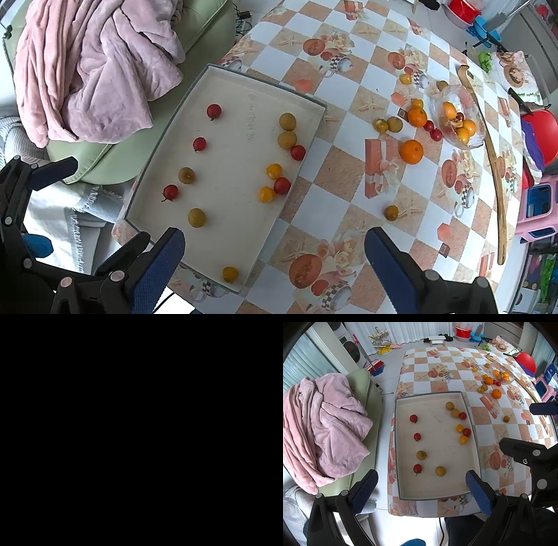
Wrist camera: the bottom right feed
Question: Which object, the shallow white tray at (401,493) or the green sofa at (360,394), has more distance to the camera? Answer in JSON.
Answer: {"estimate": "green sofa"}

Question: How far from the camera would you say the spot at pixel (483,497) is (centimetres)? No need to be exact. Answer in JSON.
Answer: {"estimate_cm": 7}

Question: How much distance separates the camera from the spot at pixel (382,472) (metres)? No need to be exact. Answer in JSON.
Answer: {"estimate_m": 0.86}

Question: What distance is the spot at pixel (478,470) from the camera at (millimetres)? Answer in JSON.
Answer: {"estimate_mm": 233}

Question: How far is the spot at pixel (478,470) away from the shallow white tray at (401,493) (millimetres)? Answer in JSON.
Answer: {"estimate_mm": 206}

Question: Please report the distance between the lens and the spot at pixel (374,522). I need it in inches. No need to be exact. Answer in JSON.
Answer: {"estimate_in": 29}

